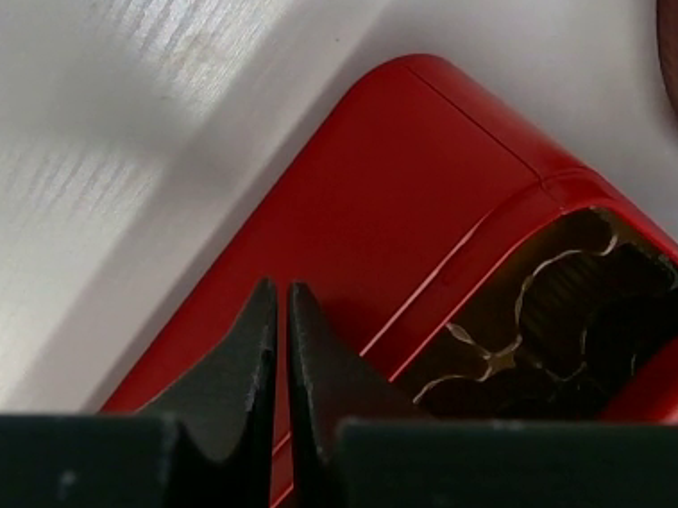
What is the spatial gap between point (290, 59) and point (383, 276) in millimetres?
51

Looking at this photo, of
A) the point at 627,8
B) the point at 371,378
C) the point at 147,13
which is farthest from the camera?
the point at 627,8

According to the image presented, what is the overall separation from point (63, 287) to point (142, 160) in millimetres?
36

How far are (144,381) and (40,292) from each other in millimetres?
39

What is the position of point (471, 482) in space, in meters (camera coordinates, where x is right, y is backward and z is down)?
(0.006, -0.034, 0.011)

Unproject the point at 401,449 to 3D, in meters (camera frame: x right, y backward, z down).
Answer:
(0.003, -0.034, 0.009)

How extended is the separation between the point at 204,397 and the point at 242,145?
8.3cm

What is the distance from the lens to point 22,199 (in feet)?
0.454

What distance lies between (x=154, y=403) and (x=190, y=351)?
0.087m

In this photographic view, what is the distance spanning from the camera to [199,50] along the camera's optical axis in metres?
0.138

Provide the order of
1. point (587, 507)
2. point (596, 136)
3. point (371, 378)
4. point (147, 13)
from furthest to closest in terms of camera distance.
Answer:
1. point (596, 136)
2. point (147, 13)
3. point (371, 378)
4. point (587, 507)

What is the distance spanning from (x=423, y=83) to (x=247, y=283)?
0.200 ft

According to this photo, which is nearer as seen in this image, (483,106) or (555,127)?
(483,106)

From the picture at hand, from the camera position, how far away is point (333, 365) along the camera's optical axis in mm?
100

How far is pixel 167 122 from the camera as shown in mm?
144

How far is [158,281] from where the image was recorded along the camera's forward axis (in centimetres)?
17.1

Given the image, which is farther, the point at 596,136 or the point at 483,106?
the point at 596,136

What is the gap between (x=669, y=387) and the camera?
16.6 centimetres

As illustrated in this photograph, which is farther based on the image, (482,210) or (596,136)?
(596,136)

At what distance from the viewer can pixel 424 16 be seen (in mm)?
161

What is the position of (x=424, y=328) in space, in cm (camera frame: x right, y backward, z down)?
(1.6, -13.3, 1.4)

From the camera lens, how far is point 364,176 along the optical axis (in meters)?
0.152

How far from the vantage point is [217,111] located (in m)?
0.149
